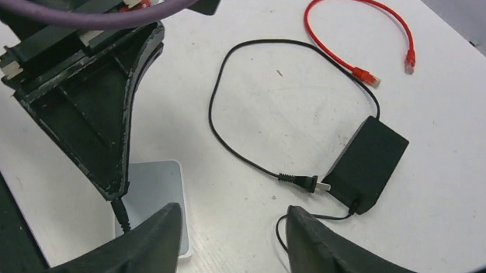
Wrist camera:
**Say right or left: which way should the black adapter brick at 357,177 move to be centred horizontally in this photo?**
left

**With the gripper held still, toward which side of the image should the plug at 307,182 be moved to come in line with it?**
left

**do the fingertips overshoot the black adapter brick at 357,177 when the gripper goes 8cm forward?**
no

